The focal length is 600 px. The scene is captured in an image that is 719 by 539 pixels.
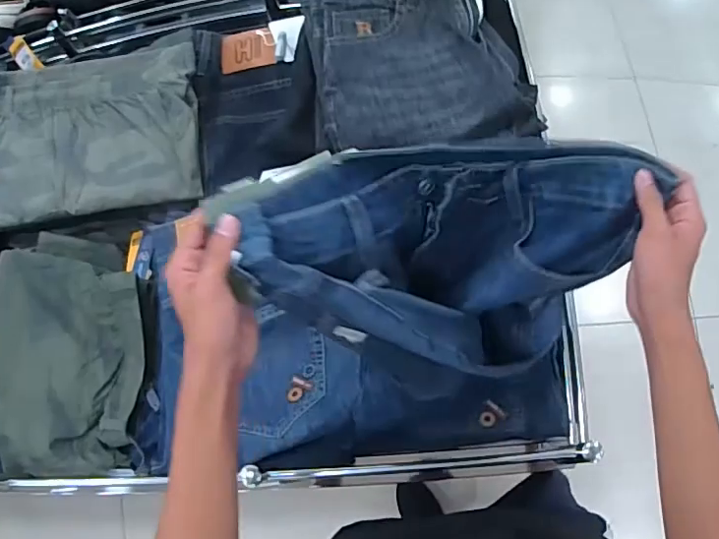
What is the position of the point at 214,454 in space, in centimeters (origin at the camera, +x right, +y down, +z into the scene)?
(-10.8, 13.1, 41.6)

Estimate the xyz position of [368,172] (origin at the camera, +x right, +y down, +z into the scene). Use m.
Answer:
(0.006, -0.071, 0.434)

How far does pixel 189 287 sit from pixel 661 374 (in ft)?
1.189

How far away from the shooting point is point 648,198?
442 millimetres

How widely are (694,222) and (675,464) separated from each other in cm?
19.3

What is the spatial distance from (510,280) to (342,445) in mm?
292

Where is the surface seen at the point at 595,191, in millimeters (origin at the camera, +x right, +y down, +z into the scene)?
(190, -69, 466)

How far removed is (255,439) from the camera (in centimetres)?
66.6

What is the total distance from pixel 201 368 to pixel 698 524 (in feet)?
1.262

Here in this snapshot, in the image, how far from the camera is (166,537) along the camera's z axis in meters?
0.392

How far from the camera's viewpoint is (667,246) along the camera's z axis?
0.430 metres

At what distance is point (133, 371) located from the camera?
71.8cm

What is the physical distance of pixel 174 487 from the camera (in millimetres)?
408

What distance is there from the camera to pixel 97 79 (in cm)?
75.4

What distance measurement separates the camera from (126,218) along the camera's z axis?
836mm

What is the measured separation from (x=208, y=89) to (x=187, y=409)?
55.1cm

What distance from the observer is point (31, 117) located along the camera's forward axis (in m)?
0.762
